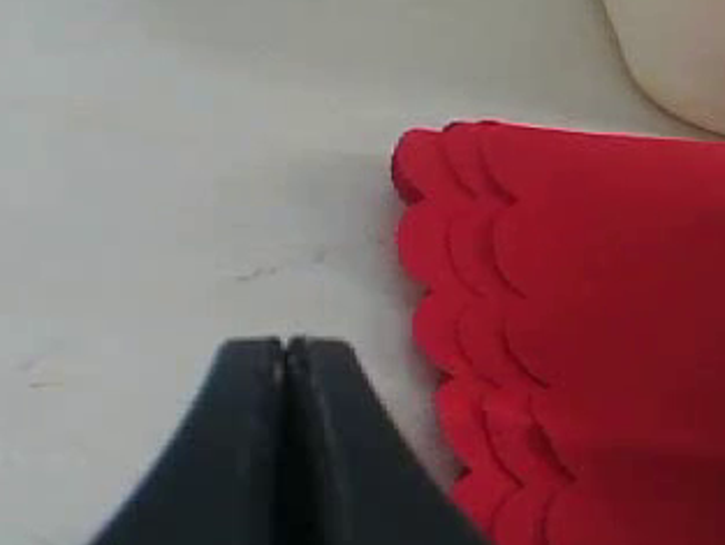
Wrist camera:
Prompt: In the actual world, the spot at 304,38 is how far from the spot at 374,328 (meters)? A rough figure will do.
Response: 0.18 meters

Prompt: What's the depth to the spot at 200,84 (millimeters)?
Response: 460 millimeters

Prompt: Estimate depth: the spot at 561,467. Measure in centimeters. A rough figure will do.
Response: 33 centimeters

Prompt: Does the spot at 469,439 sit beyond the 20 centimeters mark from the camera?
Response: yes

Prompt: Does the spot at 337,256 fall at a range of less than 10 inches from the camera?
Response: no

